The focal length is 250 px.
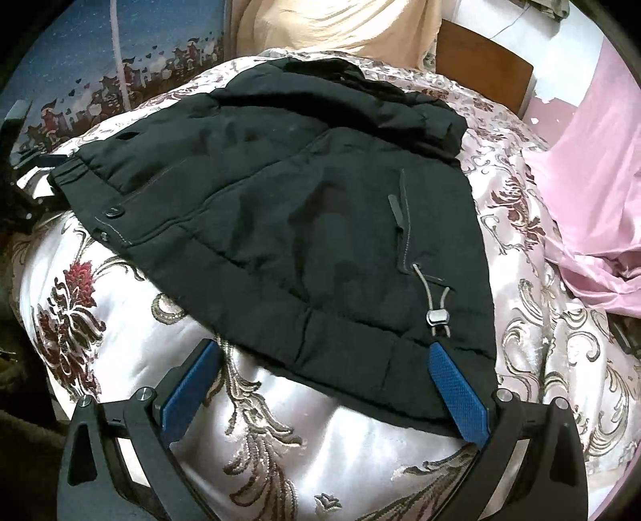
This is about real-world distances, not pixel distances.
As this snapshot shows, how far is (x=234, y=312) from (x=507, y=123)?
1340mm

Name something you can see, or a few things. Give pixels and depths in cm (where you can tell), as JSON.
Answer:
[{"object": "floral bedspread", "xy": [132, 352], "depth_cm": 8.1}, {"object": "black jacket", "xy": [280, 208]}]

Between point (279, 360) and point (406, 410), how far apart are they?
61 mm

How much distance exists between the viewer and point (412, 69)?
3.628 ft

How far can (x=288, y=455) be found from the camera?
0.079 metres

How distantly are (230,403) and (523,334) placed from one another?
8.18 inches

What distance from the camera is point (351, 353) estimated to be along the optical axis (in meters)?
0.109

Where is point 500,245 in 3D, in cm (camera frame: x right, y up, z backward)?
(20.2, 2.9, -22.5)

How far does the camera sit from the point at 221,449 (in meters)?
0.074

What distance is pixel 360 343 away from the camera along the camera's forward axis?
113mm

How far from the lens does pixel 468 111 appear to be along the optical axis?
70.8cm

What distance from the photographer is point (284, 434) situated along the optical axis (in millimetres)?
84

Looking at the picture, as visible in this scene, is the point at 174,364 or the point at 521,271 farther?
the point at 521,271

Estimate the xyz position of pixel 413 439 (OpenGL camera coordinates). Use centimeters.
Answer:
(4.1, -7.7, -8.8)

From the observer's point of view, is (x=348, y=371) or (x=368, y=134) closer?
(x=348, y=371)

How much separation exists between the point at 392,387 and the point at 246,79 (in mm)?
559

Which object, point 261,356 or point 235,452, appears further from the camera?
point 261,356

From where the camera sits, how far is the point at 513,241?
0.242 meters
